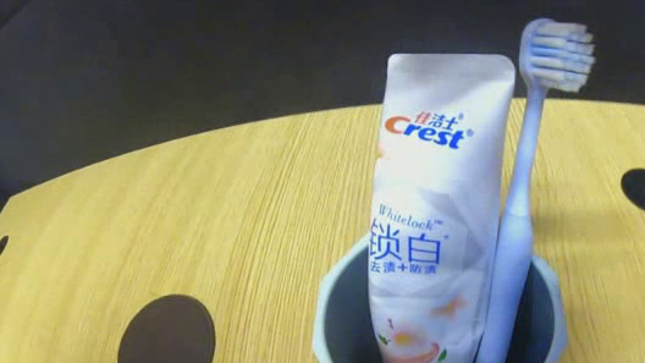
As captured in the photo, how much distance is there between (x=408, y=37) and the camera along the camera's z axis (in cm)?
30.4

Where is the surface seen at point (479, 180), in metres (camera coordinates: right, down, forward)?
(0.040, -0.001, 0.096)

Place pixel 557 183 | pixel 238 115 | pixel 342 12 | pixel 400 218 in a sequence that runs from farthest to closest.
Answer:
pixel 238 115 > pixel 342 12 > pixel 557 183 > pixel 400 218

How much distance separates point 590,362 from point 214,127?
422 millimetres

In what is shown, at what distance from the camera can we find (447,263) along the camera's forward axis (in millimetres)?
101

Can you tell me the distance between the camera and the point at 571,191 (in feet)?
0.806

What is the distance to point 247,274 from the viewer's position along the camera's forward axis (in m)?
0.263

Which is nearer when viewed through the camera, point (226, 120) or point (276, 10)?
point (276, 10)

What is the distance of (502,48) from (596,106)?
0.126m

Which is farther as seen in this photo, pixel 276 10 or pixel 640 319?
pixel 276 10

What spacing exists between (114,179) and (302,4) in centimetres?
31.2

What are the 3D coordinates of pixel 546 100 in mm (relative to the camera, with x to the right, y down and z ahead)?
(209, -102, 336)

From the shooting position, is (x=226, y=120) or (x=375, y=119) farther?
(x=226, y=120)

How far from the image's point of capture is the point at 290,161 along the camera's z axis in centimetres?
34.9

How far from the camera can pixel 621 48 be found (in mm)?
252

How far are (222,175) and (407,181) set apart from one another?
28.7 cm

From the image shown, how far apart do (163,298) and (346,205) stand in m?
0.160

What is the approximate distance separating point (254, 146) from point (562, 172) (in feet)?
0.915

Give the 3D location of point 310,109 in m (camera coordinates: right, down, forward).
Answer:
(-0.015, -0.084, 0.398)

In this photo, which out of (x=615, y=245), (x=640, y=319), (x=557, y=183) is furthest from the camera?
(x=557, y=183)

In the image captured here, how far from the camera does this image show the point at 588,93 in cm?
31.3

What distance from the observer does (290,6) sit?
0.291 metres

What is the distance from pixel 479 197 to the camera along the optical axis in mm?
98
